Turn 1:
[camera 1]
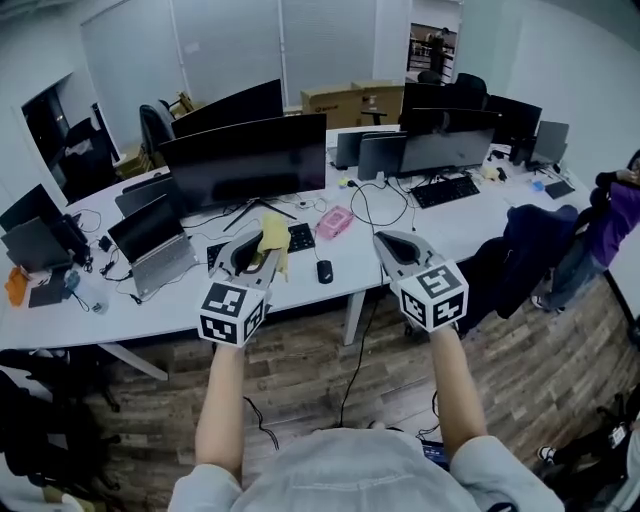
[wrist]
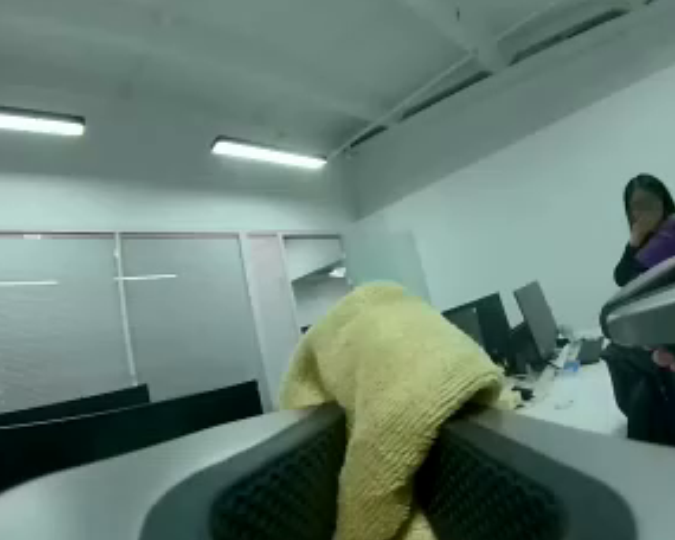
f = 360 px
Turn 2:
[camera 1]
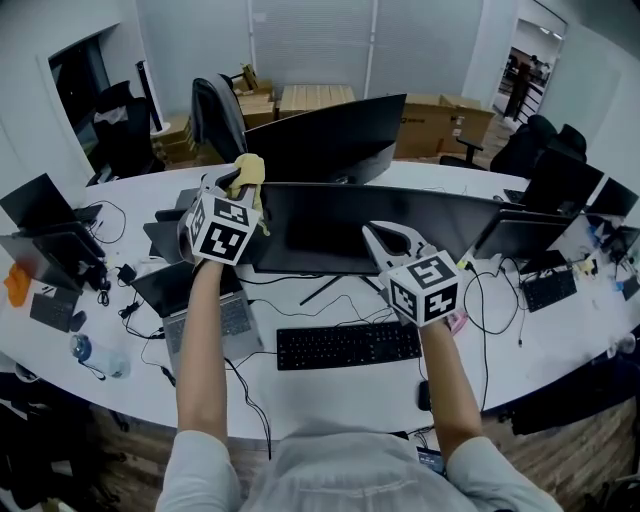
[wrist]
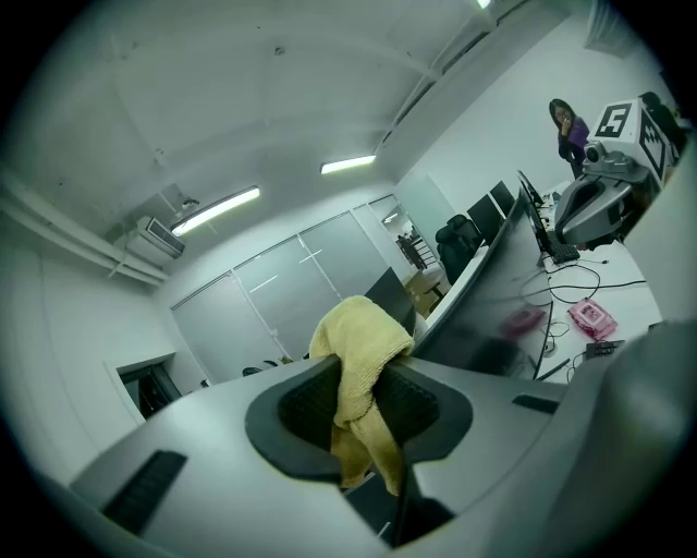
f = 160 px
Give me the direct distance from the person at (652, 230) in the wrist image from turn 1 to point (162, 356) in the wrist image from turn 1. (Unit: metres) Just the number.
3.39

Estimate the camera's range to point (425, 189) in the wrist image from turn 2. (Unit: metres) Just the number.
3.28

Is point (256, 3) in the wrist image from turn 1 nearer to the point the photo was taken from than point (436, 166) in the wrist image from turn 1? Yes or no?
Yes.

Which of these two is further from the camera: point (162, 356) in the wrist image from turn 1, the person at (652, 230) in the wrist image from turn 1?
point (162, 356) in the wrist image from turn 1

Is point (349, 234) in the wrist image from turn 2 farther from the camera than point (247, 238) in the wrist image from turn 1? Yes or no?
No.

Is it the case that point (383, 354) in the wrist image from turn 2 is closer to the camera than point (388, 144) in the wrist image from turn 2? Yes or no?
Yes.

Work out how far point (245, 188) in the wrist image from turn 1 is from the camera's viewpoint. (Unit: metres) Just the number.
3.78

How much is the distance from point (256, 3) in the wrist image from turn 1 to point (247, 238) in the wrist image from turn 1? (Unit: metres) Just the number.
2.21

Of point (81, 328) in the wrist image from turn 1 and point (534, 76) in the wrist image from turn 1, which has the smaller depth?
point (81, 328) in the wrist image from turn 1

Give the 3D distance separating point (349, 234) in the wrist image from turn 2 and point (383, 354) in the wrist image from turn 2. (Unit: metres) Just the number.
3.09

